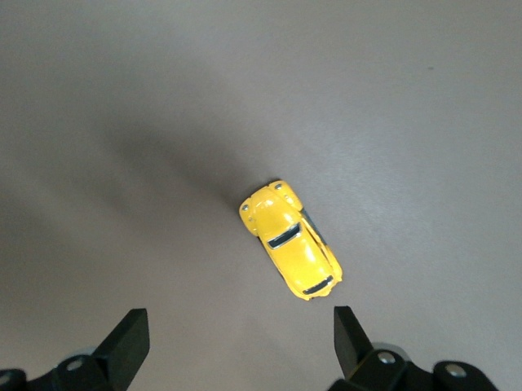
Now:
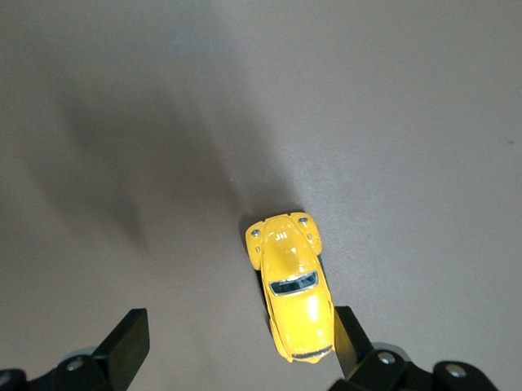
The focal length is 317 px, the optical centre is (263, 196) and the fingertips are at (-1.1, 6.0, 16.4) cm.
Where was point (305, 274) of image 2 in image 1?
[291, 227]
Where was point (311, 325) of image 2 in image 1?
[312, 265]
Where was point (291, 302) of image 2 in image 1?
[288, 251]
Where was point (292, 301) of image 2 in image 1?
[288, 250]
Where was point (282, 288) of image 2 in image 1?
[277, 242]
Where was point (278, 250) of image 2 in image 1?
[266, 215]
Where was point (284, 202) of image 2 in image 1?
[262, 177]
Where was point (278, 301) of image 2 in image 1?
[278, 254]
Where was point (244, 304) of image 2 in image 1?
[255, 266]
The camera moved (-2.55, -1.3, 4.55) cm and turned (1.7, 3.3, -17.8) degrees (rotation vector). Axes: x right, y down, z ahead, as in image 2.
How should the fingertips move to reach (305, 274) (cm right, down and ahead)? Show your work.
Match in image 1: (291, 227)
Lens distortion: small
Corrected for the turn = (291, 227) rotated by (-1.7, -3.3, 17.8) degrees = (261, 241)
Disparity in x = 261 - 305 = -44 px
Pixels from centre = 261 - 263 = -2 px
Depth = (focal length × move right - pixels from centre × move ahead) / disparity = (317 × (-2.55) - (-2) × 4.55) / (-44) = (-808.35 - (-9.1)) / (-44) = -799.25 / (-44) = 18.2 cm
Right of the camera = (x - centre x) × depth / focal length = (305 - 263) × 18.2 / 317 = 2.4 cm
Down from the camera = (y - centre y) × depth / focal length = (274 - 196) × 18.2 / 317 = 4.5 cm
Offset = (right, down, depth) - fingertips = (2.4, 4.5, 18.2) - (-1.1, 6.0, 16.4) = (3.5, -1.5, 1.8) cm
Would the fingertips close on that exact spot? no
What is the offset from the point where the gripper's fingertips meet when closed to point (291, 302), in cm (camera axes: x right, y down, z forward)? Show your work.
Match in image 1: (288, 251)
Lens distortion: small
Corrected for the turn = (288, 251) rotated by (-1.7, -3.3, 17.8) degrees = (251, 263)
Disparity in x = 251 - 291 = -40 px
Pixels from centre = 251 - 263 = -12 px
Depth = (focal length × move right - pixels from centre × move ahead) / disparity = (317 × (-2.55) - (-12) × 4.55) / (-40) = (-808.35 - (-54.6)) / (-40) = -753.75 / (-40) = 18.8 cm
Right of the camera = (x - centre x) × depth / focal length = (291 - 263) × 18.8 / 317 = 1.7 cm
Down from the camera = (y - centre y) × depth / focal length = (302 - 196) × 18.8 / 317 = 6.3 cm
Offset = (right, down, depth) - fingertips = (1.7, 6.3, 18.8) - (-1.1, 6.0, 16.4) = (2.8, 0.3, 2.4) cm
Would the fingertips close on that exact spot? no
